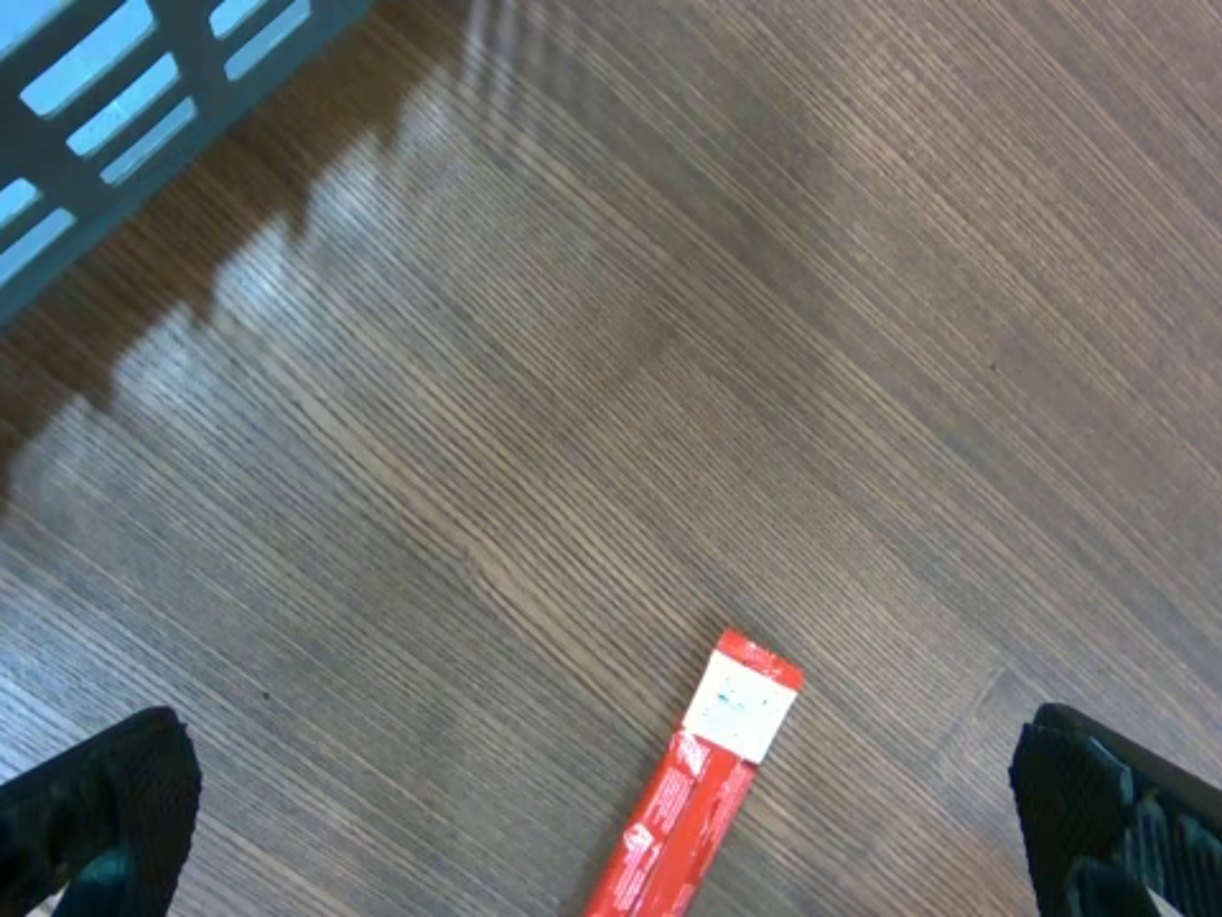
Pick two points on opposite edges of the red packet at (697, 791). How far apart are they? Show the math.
Actual span: about 2.8 cm
Edges: (658, 772), (736, 811)
Apparent span = sqrt((736 - 658)^2 + (811 - 772)^2) = 87 px
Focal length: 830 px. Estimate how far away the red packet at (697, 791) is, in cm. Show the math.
Distance = focal length * actual span / apparent span = 830 * 2.8 / 87 = 26.7 cm
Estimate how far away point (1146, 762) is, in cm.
7.7
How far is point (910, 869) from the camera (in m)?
0.27
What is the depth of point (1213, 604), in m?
0.30
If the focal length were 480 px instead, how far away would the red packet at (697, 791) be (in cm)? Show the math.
Distance = focal length * actual span / apparent span = 480 * 2.8 / 87 = 15.4 cm
